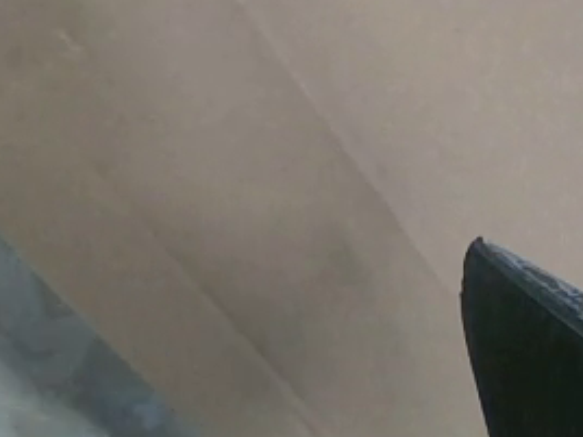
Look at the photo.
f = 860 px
Checking: how far is the spot at pixel <534, 42> from my camera right now (millimeters)? No need to be exact. Number only.
Answer: 192
Give me the depth of the spot at pixel <159, 5>. Measure in millimeters. No need to be exact. Number only.
Answer: 143
Give me the range from the camera to the spot at pixel <316, 314>. Measure in millimeters. No need to be exact. Number only.
Answer: 174
how far the spot at pixel <266, 44> from the spot at pixel <159, 5>
Measure in millimeters. No need to be exact. Number only.
Answer: 22
For this image, determine the depth of the spot at pixel <48, 109>. Measure in millimeters. No need to be exact. Number only.
Answer: 141
what is distance of the spot at pixel <194, 220> to the camera
Measure in millimeters. No need to be exact. Number only.
Answer: 157
